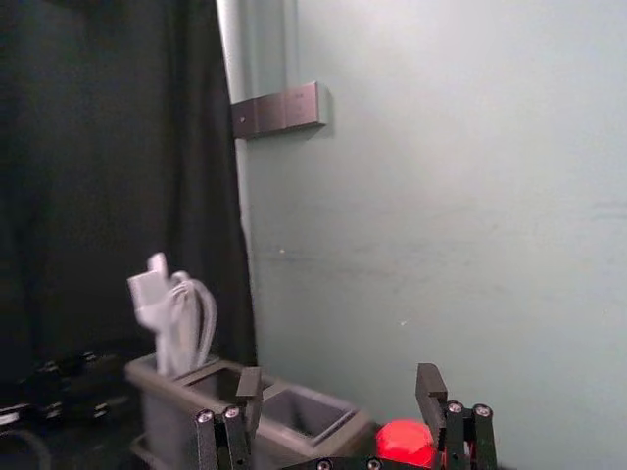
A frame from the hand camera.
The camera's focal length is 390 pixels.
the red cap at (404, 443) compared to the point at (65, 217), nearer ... The red cap at (404, 443)
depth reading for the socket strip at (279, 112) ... 34.3 in
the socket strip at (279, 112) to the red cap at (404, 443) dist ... 30.5 in
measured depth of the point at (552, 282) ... 25.0 in
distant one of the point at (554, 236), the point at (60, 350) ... The point at (60, 350)
